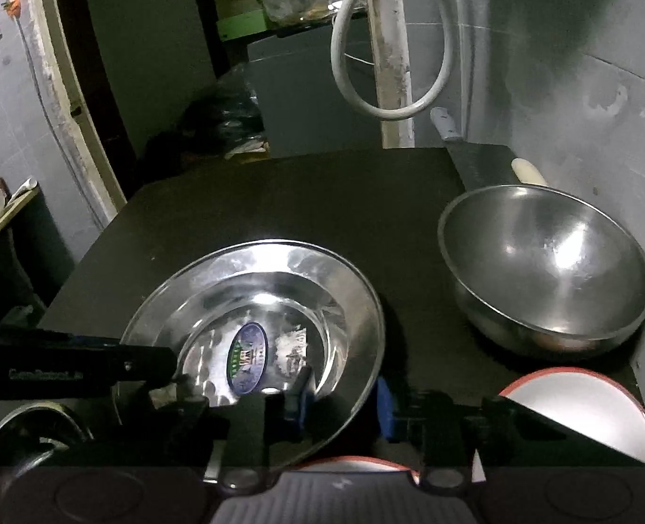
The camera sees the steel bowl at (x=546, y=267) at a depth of 181 millimetres.
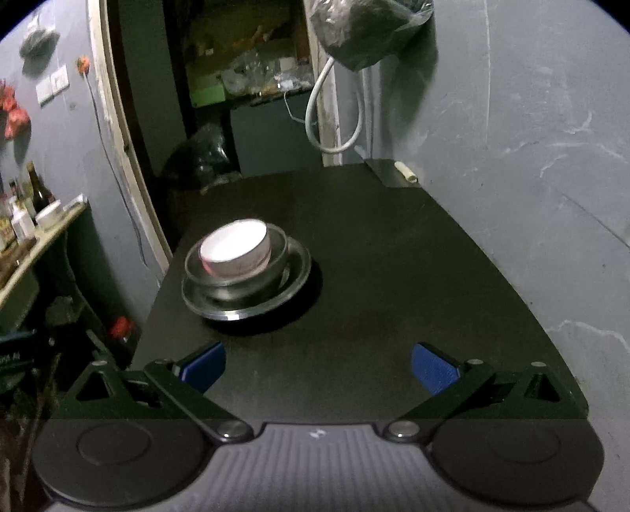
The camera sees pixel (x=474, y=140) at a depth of 350 millimetres.
